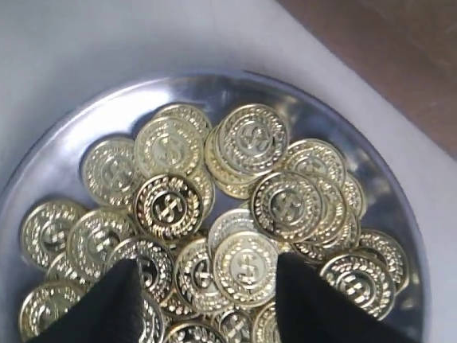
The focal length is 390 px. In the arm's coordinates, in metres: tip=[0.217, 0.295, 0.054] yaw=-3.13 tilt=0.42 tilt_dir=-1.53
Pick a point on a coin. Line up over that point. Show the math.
Coin: at (47, 224)
Spot straight below the gripper: (202, 253)
Gap right in the image ≈ -0.076 m
Gap up in the image ≈ 0.013 m
Image right, in the arm's axes = (cos(yaw), sin(yaw)) = (cos(-3.13), sin(-3.13)) = (-1.000, -0.012)
Image up, in the arm's axes = (-sin(yaw), cos(yaw)) = (0.012, -1.000)
Move = gap right × image right + gap up × image up = -0.076 × (-1.000, -0.012) + 0.013 × (0.012, -1.000) = (0.076, -0.012) m
New position = tip + move = (0.217, 0.295) + (0.076, -0.012) = (0.293, 0.283) m
Distance to move = √(0.076² + (-0.012)²) = 0.077 m
Lined up before the move (within 0.02 m)? 0.077 ≥ 0.02, so no
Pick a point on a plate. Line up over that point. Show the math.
Plate: at (47, 174)
Spot straight below the gripper: (202, 253)
Gap right in the image ≈ -0.078 m
Gap up in the image ≈ 0.037 m
Image right, in the arm's axes = (cos(yaw), sin(yaw)) = (cos(-3.13), sin(-3.13)) = (-1.000, -0.012)
Image up, in the arm's axes = (-sin(yaw), cos(yaw)) = (0.012, -1.000)
Move = gap right × image right + gap up × image up = -0.078 × (-1.000, -0.012) + 0.037 × (0.012, -1.000) = (0.078, -0.036) m
New position = tip + move = (0.217, 0.295) + (0.078, -0.036) = (0.295, 0.259) m
Distance to move = √(0.078² + (-0.036)²) = 0.086 m
Lined up before the move (within 0.02 m)? 0.086 ≥ 0.02, so no
